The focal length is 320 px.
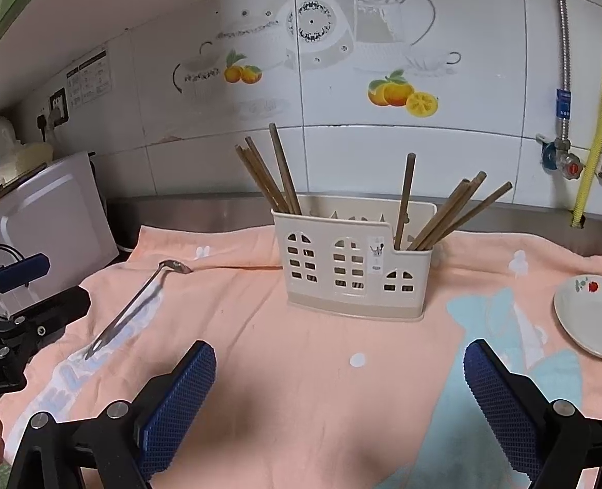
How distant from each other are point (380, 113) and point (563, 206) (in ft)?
1.10

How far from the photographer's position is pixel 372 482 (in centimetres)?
21.7

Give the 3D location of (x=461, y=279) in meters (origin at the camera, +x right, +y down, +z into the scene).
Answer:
(0.248, 0.053, 0.447)

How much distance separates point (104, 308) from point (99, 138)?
386mm

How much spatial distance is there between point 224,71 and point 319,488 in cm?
55.9

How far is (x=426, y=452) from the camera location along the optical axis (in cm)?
23.2

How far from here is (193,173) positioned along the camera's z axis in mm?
561

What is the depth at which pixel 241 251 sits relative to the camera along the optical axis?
53.0cm

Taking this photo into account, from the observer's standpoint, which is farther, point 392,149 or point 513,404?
point 392,149

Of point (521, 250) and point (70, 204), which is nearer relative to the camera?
point (521, 250)

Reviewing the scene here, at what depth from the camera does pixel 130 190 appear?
2.071 feet

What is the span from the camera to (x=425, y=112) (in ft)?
1.30

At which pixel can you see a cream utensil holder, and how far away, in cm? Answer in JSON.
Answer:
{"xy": [356, 258], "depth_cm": 36.8}

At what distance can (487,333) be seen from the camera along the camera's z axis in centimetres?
34.8

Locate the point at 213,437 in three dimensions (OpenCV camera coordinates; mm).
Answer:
(-95, 195, 273)

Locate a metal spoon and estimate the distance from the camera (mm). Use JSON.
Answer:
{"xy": [130, 303], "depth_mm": 457}

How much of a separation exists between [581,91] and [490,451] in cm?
48.9

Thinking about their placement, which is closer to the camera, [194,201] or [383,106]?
[383,106]

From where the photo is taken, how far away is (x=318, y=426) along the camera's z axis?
10.90 inches
